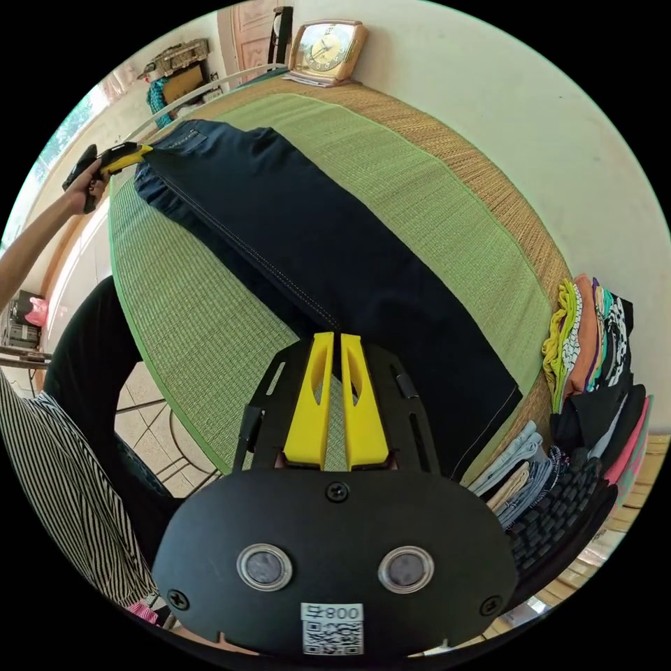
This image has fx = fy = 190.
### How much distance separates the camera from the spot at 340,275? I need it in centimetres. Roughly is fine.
22 centimetres.

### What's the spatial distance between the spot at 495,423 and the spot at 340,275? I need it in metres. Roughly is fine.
0.32 metres.

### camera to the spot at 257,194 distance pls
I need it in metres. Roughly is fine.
0.22 metres.

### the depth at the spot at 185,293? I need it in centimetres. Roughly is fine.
21 centimetres.

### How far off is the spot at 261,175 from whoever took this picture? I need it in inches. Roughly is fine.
9 inches.

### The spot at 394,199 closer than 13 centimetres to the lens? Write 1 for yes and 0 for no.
0

